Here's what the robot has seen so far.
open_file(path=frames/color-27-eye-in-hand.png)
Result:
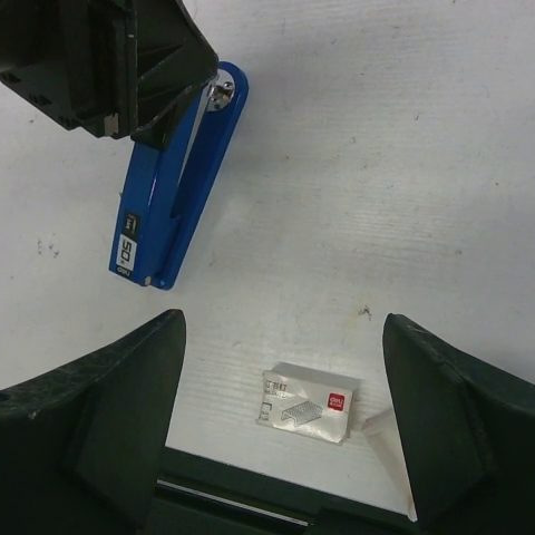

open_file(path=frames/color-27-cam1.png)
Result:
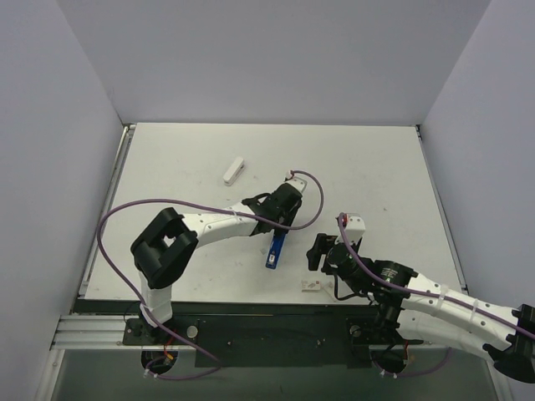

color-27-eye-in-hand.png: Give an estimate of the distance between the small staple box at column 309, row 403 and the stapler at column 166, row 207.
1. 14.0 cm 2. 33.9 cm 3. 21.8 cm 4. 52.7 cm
1
